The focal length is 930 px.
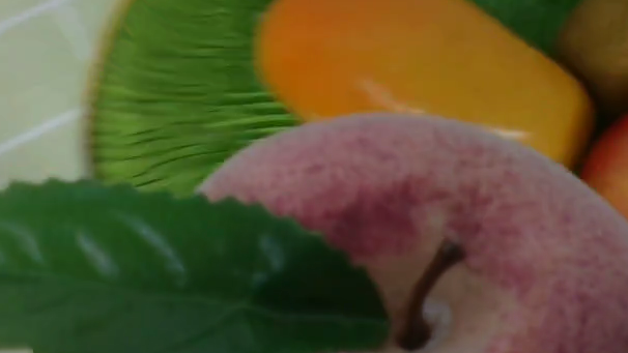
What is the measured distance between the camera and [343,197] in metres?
0.099

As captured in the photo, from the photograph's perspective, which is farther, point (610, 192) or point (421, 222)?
point (610, 192)

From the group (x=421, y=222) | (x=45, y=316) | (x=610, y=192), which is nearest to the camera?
(x=45, y=316)

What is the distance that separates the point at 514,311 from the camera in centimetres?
9.1

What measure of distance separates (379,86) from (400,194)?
187mm

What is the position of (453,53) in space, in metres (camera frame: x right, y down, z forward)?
(0.043, -0.038, 0.287)

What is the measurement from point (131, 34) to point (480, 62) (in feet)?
0.366

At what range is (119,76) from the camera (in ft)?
0.996

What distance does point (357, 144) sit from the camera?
0.105m

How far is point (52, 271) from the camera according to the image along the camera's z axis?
77 mm

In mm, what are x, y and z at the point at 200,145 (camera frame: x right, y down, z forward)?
(-38, -11, 324)

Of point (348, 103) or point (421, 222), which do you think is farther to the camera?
point (348, 103)

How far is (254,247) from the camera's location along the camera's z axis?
84 mm

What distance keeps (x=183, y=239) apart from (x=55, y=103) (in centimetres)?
26.5

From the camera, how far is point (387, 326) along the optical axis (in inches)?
3.60

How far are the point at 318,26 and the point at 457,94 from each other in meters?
0.048

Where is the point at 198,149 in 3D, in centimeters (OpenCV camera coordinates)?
(-3.9, -0.9, 32.3)

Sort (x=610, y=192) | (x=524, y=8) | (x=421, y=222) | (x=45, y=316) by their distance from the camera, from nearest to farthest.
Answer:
1. (x=45, y=316)
2. (x=421, y=222)
3. (x=610, y=192)
4. (x=524, y=8)

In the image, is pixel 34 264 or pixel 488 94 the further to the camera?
pixel 488 94

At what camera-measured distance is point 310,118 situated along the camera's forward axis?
300 millimetres

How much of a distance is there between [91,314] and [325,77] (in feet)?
0.706

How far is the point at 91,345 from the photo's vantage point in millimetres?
78

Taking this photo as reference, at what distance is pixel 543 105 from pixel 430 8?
0.047 metres
